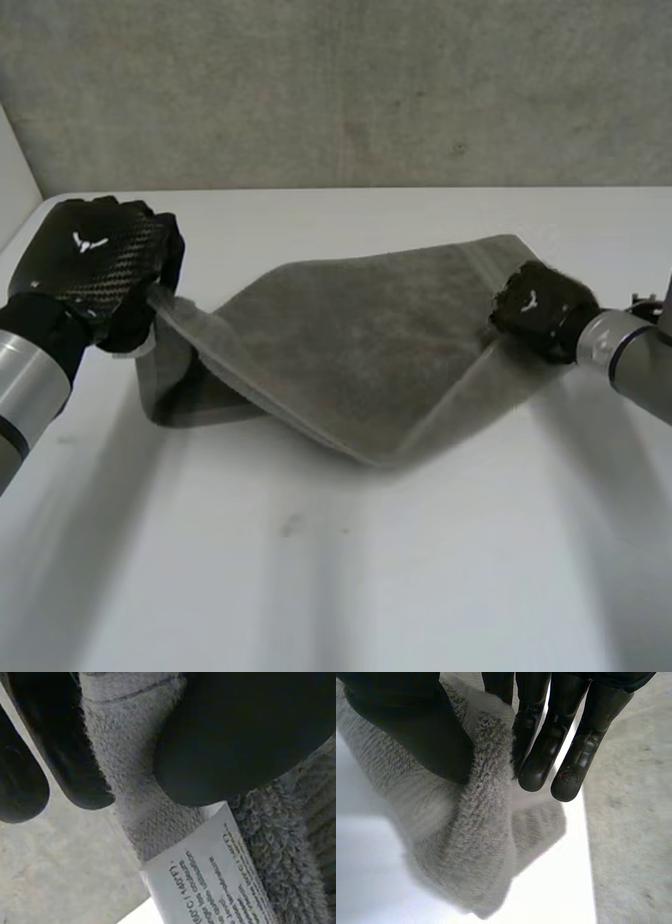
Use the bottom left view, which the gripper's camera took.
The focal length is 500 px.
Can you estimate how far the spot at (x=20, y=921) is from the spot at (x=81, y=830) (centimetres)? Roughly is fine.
15 cm
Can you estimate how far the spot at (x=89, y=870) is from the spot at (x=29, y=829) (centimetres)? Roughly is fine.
11 cm
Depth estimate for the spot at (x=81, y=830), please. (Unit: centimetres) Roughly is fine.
71 cm
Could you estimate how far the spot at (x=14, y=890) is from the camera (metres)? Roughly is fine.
0.67 m
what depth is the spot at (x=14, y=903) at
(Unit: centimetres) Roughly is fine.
66 cm
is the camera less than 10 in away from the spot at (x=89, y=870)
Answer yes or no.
no
